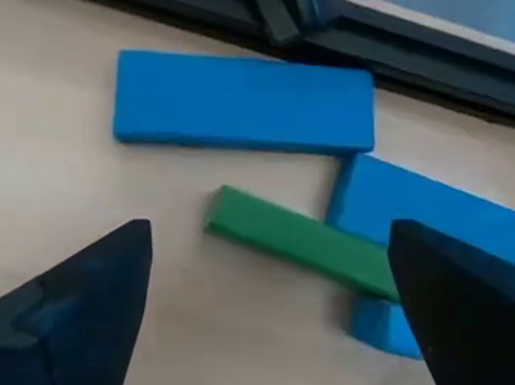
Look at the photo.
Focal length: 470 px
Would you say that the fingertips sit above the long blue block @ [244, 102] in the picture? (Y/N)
N
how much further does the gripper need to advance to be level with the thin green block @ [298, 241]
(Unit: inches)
2.1 inches
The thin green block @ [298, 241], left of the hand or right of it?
Right
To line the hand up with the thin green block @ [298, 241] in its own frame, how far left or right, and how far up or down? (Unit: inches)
0.6 inches to the right, then 1.1 inches down
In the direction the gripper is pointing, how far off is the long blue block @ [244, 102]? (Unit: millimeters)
74 millimeters
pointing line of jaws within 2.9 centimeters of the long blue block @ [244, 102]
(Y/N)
Y
